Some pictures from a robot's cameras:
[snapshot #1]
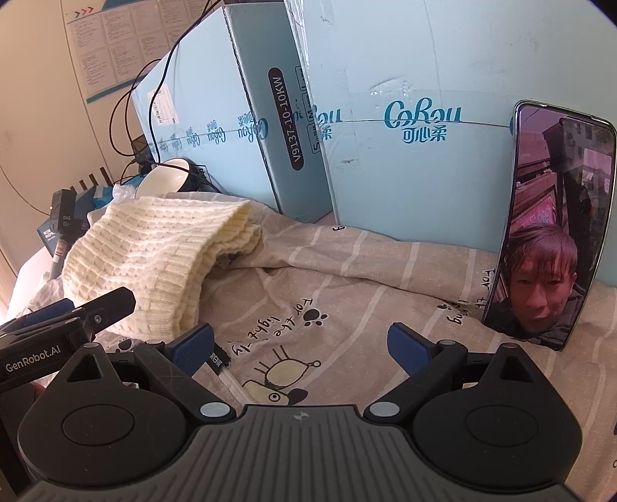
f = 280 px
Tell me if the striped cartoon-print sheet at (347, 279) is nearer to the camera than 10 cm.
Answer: no
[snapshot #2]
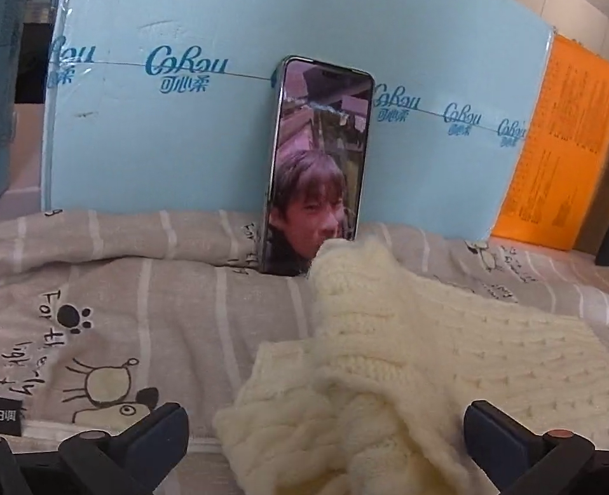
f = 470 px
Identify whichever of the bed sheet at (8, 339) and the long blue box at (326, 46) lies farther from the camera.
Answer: the long blue box
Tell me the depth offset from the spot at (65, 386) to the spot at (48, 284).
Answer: ~5.0 cm
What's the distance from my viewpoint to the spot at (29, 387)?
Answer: ~17.8 cm
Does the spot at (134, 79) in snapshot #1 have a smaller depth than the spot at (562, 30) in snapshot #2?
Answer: yes
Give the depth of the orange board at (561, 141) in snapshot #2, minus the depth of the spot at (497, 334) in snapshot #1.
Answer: 39.8 cm
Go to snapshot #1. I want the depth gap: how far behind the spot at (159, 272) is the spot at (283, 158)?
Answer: ~6.7 cm
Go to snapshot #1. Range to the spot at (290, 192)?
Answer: ~31.7 cm
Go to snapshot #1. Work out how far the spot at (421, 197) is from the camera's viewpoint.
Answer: ~19.6 cm
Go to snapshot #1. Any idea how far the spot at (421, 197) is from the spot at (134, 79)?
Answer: ~211.1 cm
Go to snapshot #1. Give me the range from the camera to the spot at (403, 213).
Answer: ~21.3 cm
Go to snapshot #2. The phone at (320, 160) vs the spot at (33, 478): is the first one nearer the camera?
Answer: no
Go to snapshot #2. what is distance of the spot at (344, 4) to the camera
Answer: ~31.1 cm
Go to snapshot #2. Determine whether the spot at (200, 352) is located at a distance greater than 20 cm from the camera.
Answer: yes
